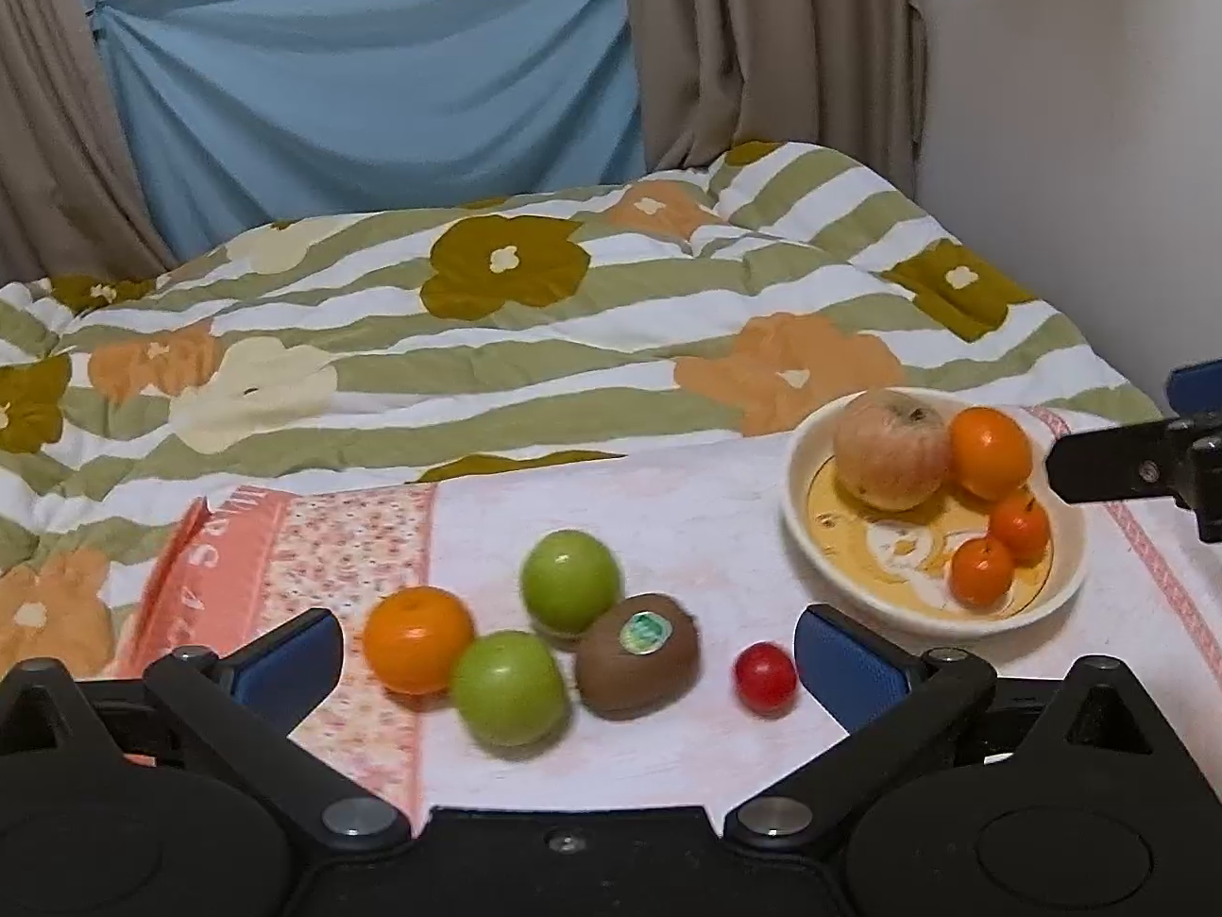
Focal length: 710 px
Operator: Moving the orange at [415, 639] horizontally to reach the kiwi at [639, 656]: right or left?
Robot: right
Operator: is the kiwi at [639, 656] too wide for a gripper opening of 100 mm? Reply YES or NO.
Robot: NO
